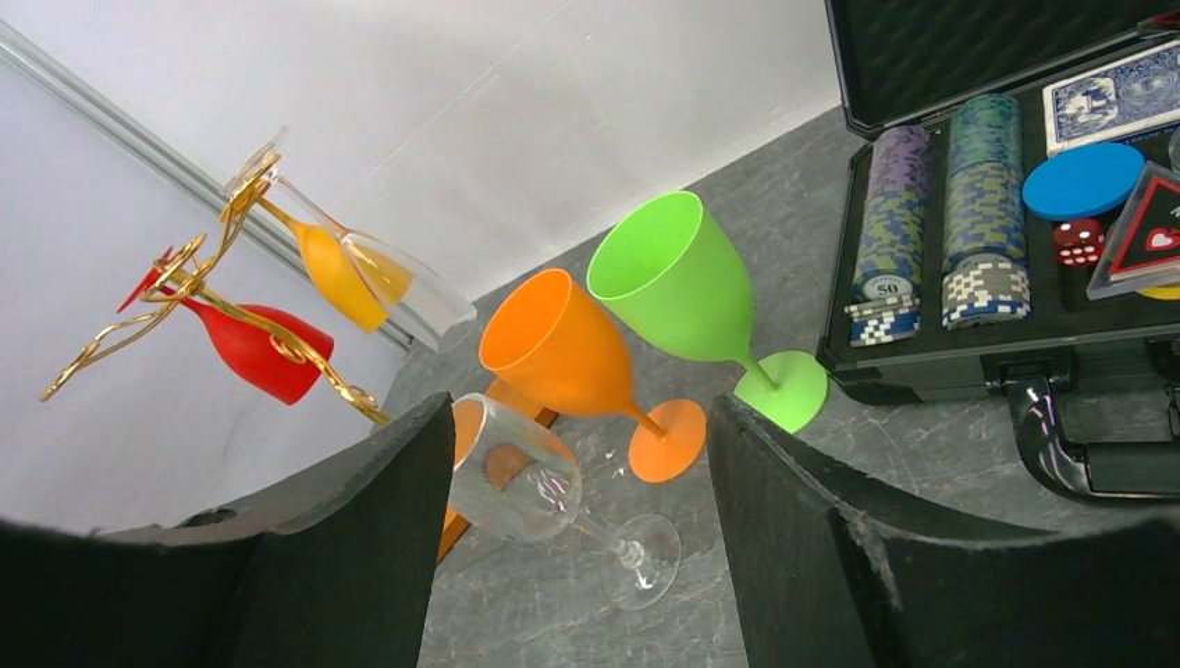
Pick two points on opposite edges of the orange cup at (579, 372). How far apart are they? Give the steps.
Real size ≈ 18.4 cm
Opposite edges: (506, 299), (680, 473)
Size in pixels = √((680 - 506)² + (473 - 299)²) = 246 px
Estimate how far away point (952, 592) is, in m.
0.050
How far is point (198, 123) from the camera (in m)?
0.827
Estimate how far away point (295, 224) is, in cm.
56.7
